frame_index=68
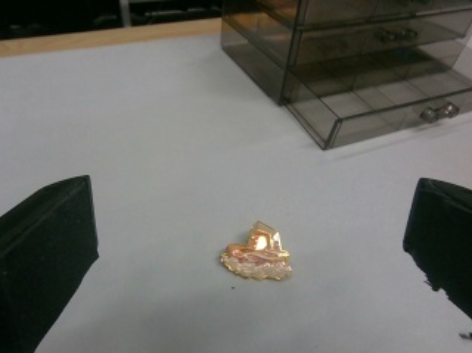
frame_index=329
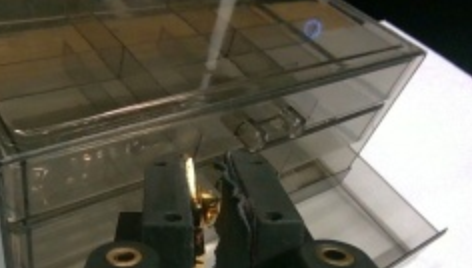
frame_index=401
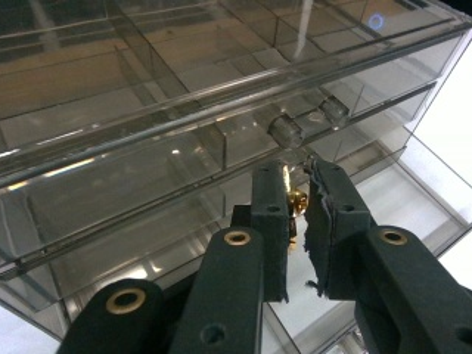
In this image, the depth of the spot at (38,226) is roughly 9.5cm.
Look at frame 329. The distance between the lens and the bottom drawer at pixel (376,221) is 29.4cm.
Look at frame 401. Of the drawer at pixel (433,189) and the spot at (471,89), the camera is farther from the spot at (471,89).
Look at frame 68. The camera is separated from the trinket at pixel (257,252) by 18.1cm.
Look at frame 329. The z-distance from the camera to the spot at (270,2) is 27.0cm.
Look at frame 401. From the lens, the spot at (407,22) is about 15.2cm away.
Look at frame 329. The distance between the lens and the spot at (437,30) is 97.3cm.
